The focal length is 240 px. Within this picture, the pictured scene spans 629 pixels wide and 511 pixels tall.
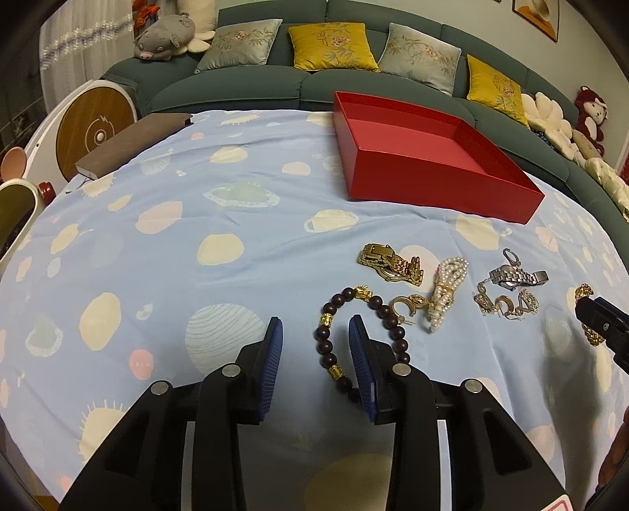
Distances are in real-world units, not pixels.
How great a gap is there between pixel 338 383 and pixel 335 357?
15mm

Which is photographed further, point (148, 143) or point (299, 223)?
point (148, 143)

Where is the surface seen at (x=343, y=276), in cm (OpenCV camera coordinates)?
(1.7, 0.8, 15.6)

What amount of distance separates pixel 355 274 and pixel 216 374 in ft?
0.355

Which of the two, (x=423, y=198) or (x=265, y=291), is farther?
(x=423, y=198)

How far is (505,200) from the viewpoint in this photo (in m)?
0.193

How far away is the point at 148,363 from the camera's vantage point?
10.7cm

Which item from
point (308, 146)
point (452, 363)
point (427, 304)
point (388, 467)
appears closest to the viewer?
point (388, 467)

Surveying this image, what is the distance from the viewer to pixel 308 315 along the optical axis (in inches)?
5.37

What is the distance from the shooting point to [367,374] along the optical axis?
78mm

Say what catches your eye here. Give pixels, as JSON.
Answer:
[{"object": "beaded bracelet", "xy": [326, 346]}]

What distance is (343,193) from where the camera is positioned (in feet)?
0.698

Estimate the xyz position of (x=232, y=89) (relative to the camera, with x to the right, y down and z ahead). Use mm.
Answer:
(-321, -677, 726)

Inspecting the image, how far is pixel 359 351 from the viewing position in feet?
0.307

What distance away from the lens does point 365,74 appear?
80.0 centimetres

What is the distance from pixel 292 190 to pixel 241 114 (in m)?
0.259

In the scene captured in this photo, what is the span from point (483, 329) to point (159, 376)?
20.4 centimetres

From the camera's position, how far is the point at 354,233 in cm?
18.0
